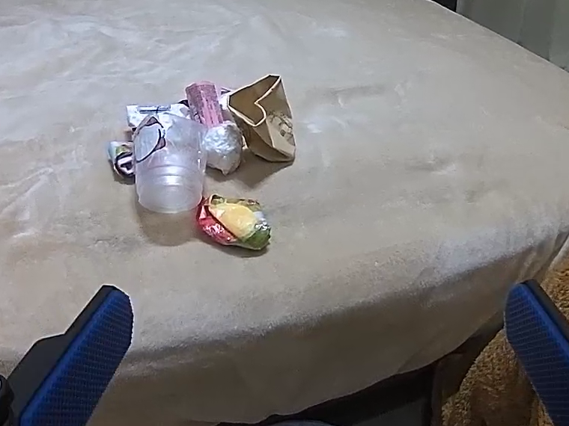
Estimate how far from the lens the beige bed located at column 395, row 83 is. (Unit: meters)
0.736

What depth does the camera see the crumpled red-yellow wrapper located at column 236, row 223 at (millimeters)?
411

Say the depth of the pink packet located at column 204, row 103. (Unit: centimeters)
50.3

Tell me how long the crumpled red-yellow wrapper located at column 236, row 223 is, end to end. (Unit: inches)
2.8

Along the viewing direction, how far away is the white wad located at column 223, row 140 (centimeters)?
45.9

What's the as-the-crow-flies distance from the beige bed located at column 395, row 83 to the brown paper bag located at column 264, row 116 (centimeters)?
33.1

